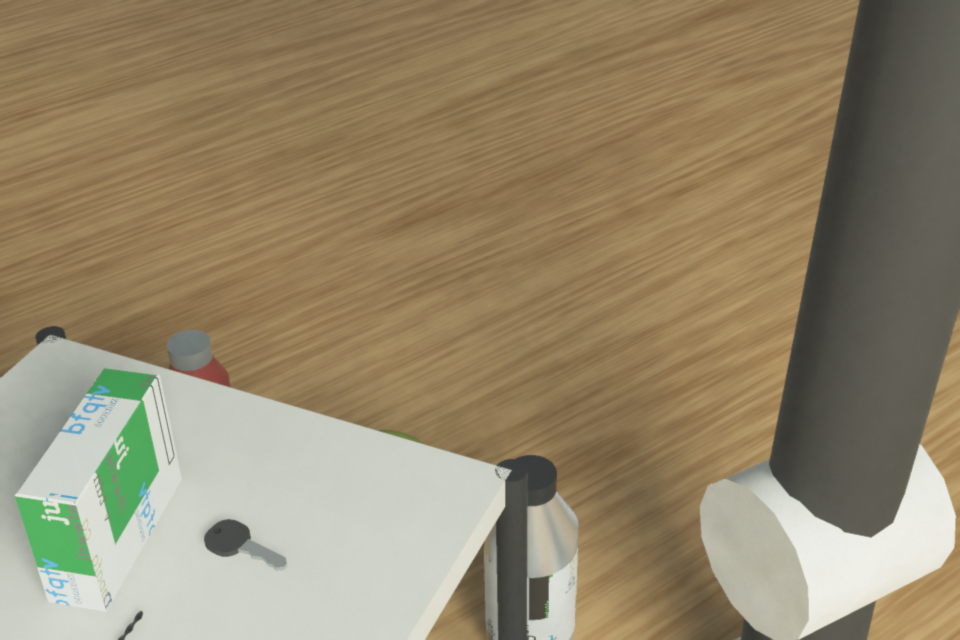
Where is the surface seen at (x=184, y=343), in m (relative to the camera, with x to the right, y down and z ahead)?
(-0.206, 0.016, 0.936)

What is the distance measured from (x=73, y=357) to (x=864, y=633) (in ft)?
1.51

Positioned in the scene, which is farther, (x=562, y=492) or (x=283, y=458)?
(x=562, y=492)

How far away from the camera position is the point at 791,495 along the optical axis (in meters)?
0.65

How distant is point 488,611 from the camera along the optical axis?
839 millimetres

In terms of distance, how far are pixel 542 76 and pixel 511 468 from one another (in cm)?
88.8

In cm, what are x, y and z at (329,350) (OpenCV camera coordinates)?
(-12.5, 2.5, 111.1)

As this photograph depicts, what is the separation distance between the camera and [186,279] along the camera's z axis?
1.20m

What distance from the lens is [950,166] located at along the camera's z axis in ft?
1.69

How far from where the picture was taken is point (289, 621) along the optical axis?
60.6 cm

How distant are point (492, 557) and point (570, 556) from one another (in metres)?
0.05

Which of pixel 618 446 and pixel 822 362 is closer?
pixel 822 362

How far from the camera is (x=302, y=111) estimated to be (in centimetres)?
144.4

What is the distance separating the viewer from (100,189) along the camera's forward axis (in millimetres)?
1323

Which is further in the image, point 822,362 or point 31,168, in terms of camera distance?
point 31,168

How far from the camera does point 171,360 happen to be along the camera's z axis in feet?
3.06

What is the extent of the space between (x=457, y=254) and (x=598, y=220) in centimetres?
14.2
